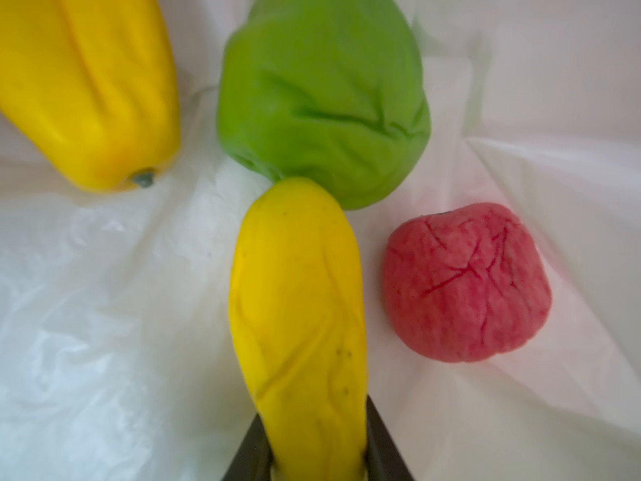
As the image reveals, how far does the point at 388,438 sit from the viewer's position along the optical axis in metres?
0.065

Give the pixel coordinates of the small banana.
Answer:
[298, 312]

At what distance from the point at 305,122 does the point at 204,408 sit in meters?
0.104

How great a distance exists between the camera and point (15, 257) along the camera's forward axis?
0.082m

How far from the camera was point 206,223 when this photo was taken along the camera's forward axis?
10.8cm

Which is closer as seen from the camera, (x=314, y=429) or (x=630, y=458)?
(x=314, y=429)

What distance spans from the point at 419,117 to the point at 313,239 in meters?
0.059

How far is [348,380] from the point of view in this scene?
2.60 inches

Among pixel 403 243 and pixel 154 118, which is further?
pixel 403 243

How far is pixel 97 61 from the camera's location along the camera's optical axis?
6.8 centimetres

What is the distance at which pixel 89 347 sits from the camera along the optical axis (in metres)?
0.087

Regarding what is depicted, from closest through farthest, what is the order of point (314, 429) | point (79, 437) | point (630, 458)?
1. point (314, 429)
2. point (79, 437)
3. point (630, 458)

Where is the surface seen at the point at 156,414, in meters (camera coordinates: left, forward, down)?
(0.059, 0.094, 0.059)

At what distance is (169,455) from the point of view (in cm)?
9.4

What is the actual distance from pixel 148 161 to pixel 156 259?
0.117ft

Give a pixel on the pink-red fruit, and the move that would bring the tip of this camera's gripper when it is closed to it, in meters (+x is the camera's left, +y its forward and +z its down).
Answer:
[464, 283], offset (-0.056, 0.009, -0.040)

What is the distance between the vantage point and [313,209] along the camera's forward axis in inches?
2.81

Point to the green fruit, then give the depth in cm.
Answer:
(323, 104), 7.6 cm

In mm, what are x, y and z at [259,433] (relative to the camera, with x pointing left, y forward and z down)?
(16, 66, 46)

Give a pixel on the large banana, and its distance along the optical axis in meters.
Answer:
(65,91), 0.066 meters

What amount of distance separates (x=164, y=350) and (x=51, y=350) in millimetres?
32
